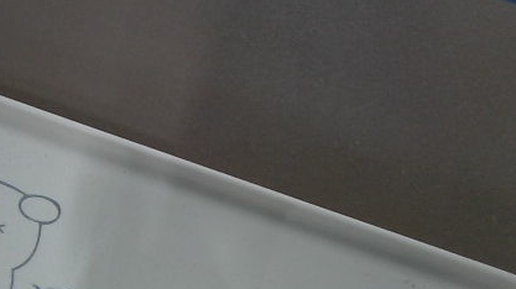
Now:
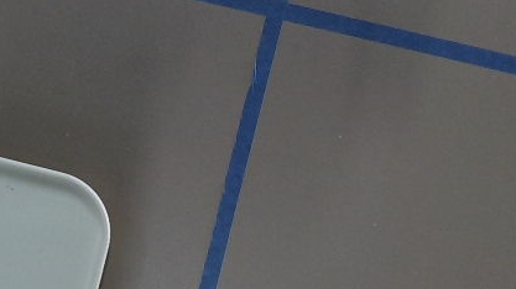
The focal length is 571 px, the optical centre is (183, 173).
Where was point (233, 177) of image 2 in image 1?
out of view
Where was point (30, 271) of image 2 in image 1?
out of view
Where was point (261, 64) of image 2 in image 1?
out of view
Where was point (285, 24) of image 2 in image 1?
out of view
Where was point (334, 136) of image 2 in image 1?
out of view
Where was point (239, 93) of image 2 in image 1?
out of view
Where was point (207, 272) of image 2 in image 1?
out of view
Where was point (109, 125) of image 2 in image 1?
out of view
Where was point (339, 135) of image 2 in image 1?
out of view
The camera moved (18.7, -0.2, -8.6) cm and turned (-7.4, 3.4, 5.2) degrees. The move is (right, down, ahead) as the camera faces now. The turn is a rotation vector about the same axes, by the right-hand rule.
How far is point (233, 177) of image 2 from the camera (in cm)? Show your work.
In image 1: out of view, so can't triangulate
Depth: about 33.7 cm
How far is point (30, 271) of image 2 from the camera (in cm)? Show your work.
In image 1: out of view, so can't triangulate
Depth: about 33.9 cm
